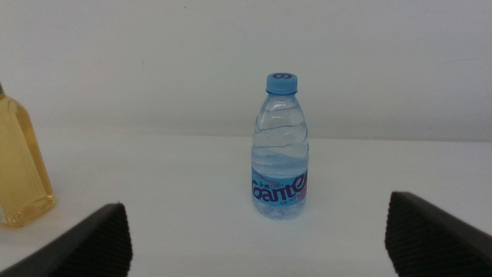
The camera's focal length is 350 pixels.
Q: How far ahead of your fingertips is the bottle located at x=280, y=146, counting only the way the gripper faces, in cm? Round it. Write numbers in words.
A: twenty-two centimetres
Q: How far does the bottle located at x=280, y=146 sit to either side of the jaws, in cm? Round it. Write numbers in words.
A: three centimetres to the right
